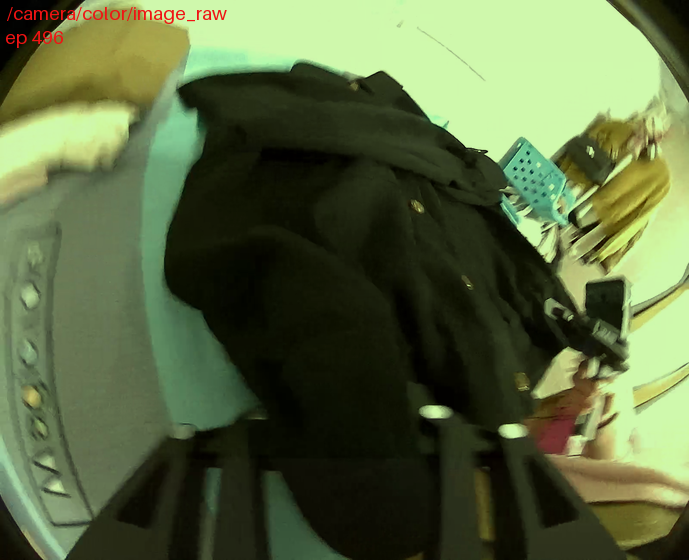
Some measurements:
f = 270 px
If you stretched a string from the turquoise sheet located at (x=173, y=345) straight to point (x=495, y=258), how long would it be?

Straight-line distance, the turquoise sheet located at (x=173, y=345) to point (x=495, y=258): 31.1 centimeters.

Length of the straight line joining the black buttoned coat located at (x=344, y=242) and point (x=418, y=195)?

The 3D distance between the black buttoned coat located at (x=344, y=242) and point (x=418, y=195) comes to 13.4 centimeters.

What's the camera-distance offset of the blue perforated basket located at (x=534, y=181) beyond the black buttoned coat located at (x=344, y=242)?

Relative to the black buttoned coat located at (x=344, y=242), the blue perforated basket located at (x=534, y=181) is further back by 52.7 centimeters.

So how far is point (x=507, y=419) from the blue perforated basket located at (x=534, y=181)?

Measured point to point, point (x=507, y=419) and the blue perforated basket located at (x=534, y=181) are 90.7 centimeters apart.

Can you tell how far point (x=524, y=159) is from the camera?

The distance between the camera and point (x=524, y=159) comes out to 67.2 centimeters.

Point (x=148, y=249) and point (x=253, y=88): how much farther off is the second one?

Taking point (x=148, y=249) as the reference, point (x=253, y=88) is farther away by 6.3 centimeters.

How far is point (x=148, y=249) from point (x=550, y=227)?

A string stretched from point (x=148, y=249) to point (x=550, y=227) would measure 136.3 centimeters.

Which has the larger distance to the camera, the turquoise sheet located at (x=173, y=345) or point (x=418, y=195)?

Between the turquoise sheet located at (x=173, y=345) and point (x=418, y=195), the more distant from the lens is point (x=418, y=195).

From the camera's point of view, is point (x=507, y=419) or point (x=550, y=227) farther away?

Comparing point (x=550, y=227) with point (x=507, y=419), the object at greater depth is point (x=550, y=227).

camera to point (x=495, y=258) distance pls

The camera is separated from point (x=495, y=258) by 27.1 centimeters.

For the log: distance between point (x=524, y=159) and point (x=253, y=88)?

The distance of point (x=524, y=159) from point (x=253, y=88) is about 89.9 centimeters.

